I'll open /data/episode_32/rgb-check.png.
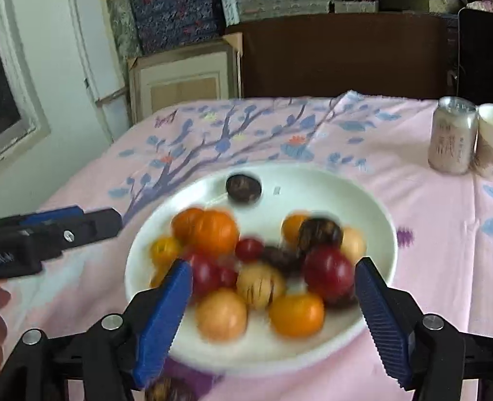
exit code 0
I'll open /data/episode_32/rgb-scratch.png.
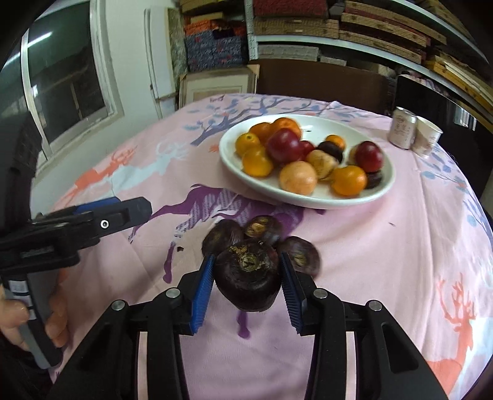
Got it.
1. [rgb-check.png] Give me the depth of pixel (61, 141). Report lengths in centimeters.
roughly 119.9cm
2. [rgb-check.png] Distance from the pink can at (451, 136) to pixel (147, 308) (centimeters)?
roughly 36.8cm
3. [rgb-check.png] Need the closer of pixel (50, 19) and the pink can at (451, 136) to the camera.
the pink can at (451, 136)
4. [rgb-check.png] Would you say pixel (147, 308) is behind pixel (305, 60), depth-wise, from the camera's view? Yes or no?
no
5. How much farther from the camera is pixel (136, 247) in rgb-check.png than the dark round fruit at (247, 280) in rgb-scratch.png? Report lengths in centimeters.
18.9cm
